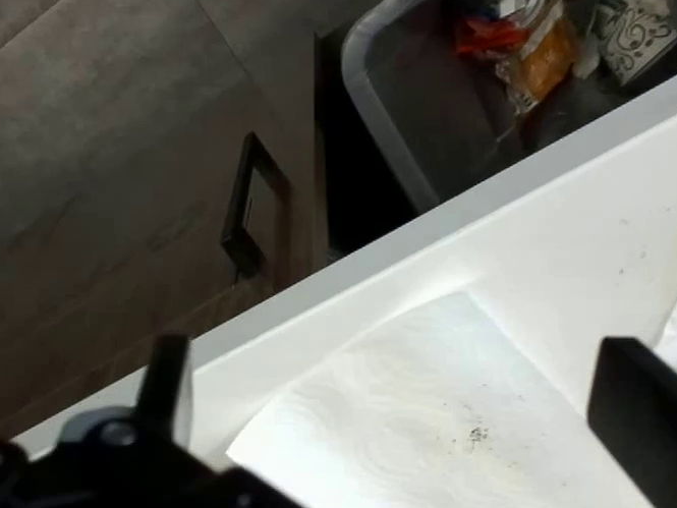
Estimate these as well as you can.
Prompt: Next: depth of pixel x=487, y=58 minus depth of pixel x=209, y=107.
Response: Approx. -319 mm.

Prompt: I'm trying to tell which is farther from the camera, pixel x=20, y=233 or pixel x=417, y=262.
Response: Pixel x=20, y=233.

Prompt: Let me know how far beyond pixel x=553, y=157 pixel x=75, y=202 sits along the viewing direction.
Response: Approx. 730 mm.

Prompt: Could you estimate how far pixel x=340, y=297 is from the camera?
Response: Approx. 405 mm.

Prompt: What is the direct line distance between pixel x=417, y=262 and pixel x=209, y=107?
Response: Approx. 874 mm.

